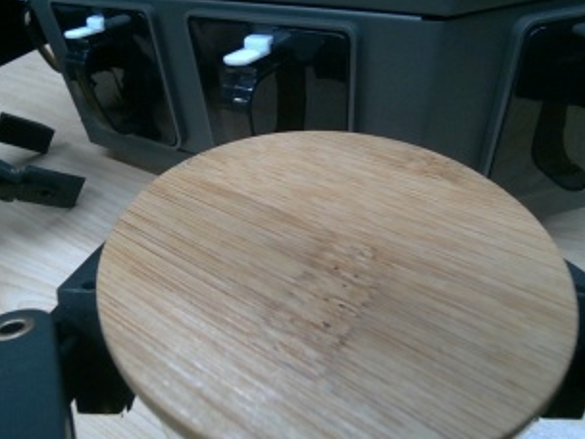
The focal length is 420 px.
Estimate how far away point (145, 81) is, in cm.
23.3
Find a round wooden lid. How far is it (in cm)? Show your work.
Location: (337, 301)
Opposite edges: (99, 284), (570, 284)
Size in the image = 570 − 99 = 471 px
Actual size ≈ 7.5 cm
Depth = focal length × actual size / size in the image = 420 × 7.5 / 471 = 6.7 cm
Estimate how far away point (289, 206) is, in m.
0.080
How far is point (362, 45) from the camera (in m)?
0.156
